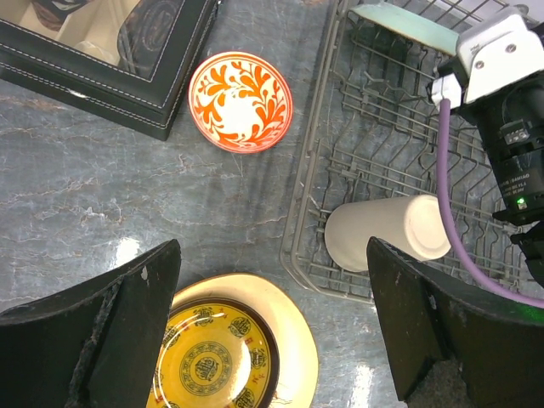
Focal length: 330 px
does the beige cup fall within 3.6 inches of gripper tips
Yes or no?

No.

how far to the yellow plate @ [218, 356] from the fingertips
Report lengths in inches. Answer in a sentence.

Measured at the fingertips, my distance to the yellow plate @ [218, 356] is 10.3 inches.

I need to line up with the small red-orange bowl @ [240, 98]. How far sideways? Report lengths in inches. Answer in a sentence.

The TCP must translate sideways to align with the small red-orange bowl, by 1.6 inches to the left.

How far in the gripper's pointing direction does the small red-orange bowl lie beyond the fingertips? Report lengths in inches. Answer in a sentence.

Counting only the direction the gripper points, the small red-orange bowl is ahead of the jaw tips by 10.8 inches.

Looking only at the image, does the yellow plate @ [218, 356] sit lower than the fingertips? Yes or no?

Yes.

